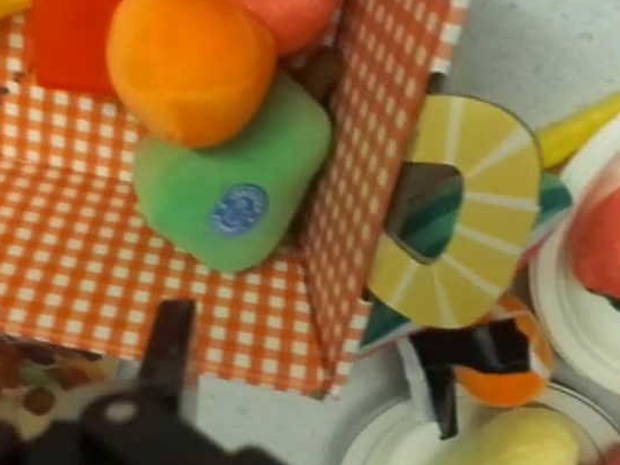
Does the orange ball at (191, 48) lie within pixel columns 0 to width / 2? yes
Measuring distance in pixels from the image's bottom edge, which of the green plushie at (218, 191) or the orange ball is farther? the orange ball
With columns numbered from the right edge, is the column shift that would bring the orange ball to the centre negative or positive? negative
